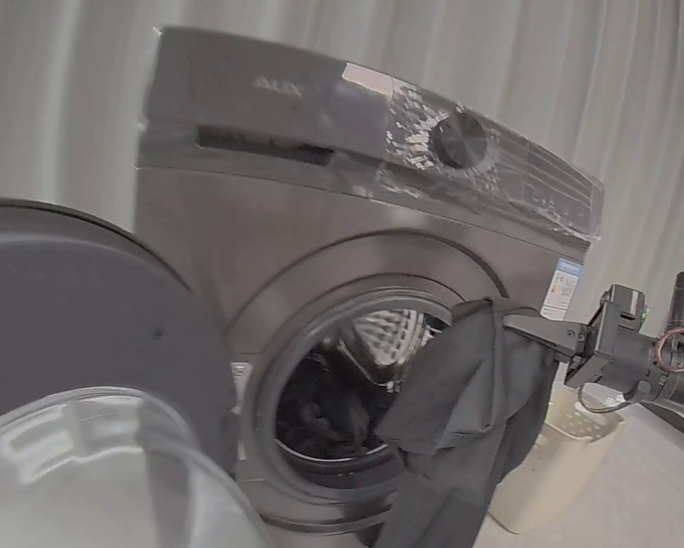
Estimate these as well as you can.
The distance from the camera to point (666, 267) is 164.0cm.
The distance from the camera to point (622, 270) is 147.0cm.
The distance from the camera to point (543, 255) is 47.3cm.
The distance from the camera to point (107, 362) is 16.7cm.
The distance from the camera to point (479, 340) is 32.5cm.
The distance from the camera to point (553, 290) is 50.0cm.
